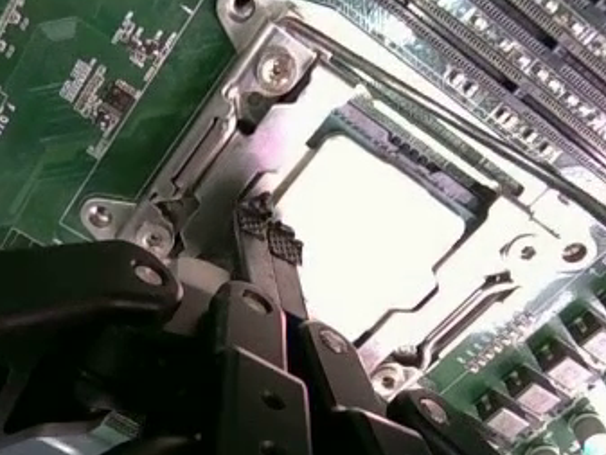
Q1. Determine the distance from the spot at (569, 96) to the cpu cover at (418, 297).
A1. 5.2 cm

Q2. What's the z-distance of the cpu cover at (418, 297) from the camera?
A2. 17.0 cm

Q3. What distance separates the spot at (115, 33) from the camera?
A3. 14.4 cm

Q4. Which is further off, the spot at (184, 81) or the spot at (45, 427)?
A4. the spot at (184, 81)

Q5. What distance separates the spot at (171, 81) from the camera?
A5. 14.9 cm

